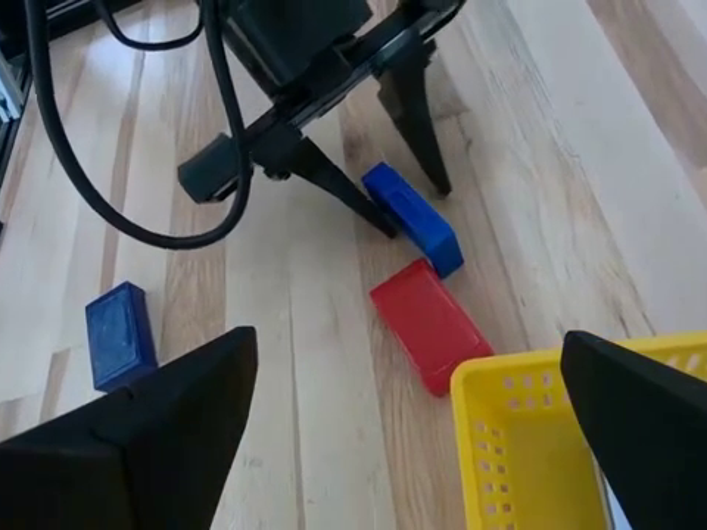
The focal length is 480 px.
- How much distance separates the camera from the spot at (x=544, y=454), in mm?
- 201 mm
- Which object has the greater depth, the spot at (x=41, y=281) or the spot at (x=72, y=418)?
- the spot at (x=41, y=281)
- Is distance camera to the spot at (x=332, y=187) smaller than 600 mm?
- yep
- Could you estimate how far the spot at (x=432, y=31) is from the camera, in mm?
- 250 mm
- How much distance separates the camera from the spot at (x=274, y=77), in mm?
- 226 mm
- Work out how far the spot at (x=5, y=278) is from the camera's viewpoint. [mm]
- 380 mm
